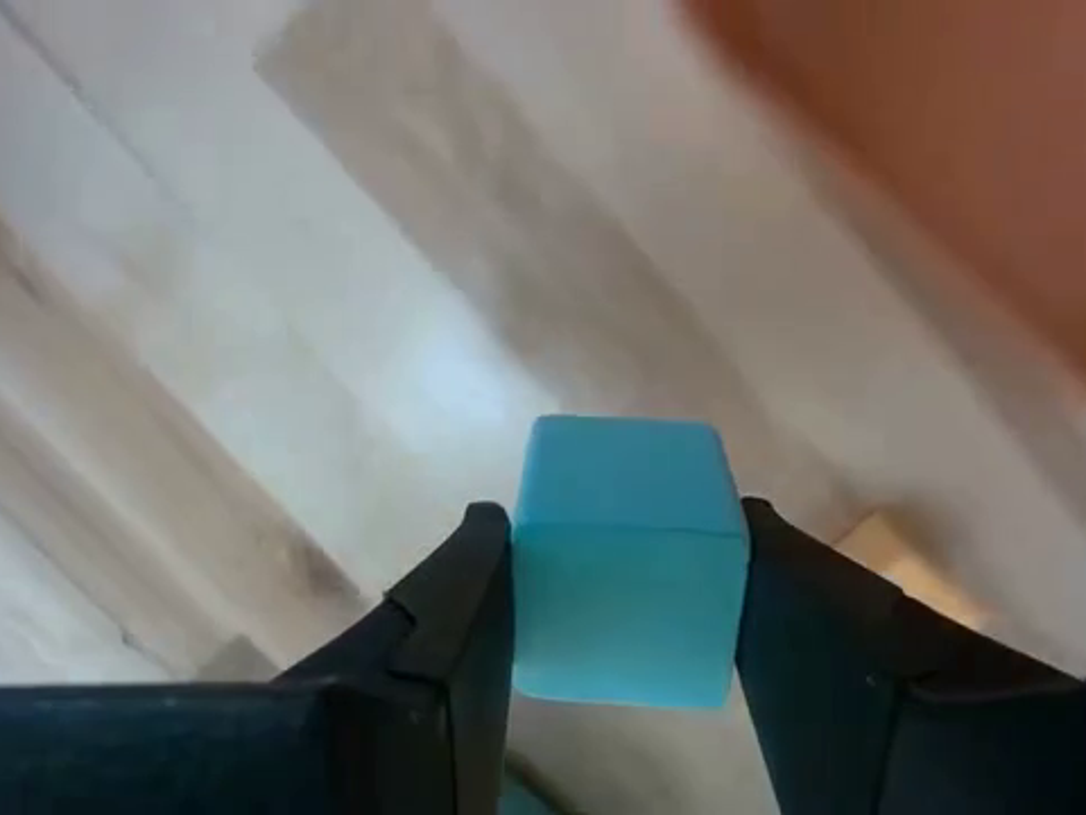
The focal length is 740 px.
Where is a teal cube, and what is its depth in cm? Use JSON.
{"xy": [625, 562], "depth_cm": 8.9}
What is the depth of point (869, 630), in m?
0.067
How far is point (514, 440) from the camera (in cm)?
21.6
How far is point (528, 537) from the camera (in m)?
0.090
